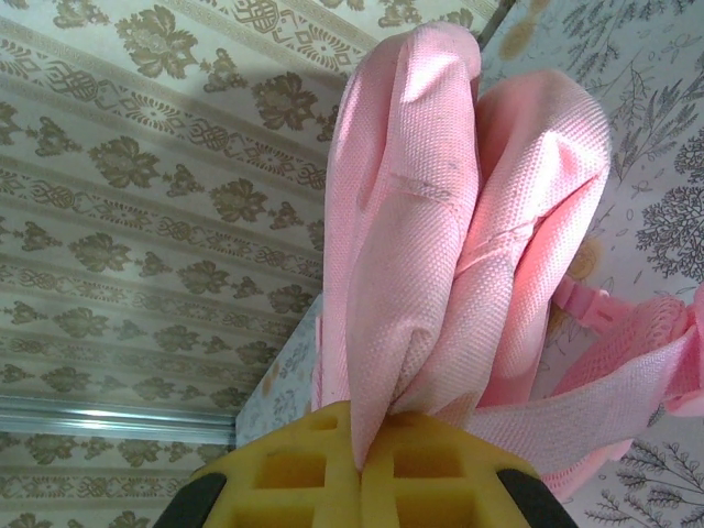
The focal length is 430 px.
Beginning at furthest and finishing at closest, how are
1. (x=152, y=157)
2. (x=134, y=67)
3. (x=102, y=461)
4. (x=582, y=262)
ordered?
(x=102, y=461), (x=152, y=157), (x=134, y=67), (x=582, y=262)

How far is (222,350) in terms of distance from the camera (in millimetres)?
730

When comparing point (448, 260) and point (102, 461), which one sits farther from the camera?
point (102, 461)

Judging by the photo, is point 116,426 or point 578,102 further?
point 116,426

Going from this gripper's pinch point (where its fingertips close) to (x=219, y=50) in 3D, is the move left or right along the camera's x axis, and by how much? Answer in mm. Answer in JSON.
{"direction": "left", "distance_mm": 139}

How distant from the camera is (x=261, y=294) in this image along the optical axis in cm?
66.1

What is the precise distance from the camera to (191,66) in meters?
0.436

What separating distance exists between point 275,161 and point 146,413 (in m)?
0.559

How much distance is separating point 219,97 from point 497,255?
1.470ft

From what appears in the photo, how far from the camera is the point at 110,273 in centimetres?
58.1

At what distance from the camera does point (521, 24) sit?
412 mm

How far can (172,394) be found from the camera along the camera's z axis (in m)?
0.782

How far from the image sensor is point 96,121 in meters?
0.451

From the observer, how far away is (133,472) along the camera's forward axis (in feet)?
2.402

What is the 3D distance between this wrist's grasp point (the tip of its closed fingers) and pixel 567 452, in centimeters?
6.2

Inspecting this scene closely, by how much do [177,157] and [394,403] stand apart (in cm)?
49.0

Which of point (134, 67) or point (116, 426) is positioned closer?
point (134, 67)

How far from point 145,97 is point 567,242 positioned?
0.469 m

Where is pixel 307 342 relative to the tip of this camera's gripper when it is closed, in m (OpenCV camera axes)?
(-0.072, 0.082, 0.546)

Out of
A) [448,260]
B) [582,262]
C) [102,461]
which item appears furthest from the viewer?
[102,461]

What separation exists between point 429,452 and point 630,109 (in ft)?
1.040

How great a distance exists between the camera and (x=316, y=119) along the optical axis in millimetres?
497

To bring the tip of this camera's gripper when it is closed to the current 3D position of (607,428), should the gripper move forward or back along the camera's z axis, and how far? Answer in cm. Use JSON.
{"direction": "forward", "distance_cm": 2.6}

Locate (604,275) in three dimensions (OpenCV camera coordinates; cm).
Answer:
(16.4, 0.8, 28.1)

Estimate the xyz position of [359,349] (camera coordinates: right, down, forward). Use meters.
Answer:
(0.001, 0.015, 0.076)

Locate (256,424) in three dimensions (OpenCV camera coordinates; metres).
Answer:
(-0.167, 0.271, 0.724)

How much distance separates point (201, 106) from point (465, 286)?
45.6 cm
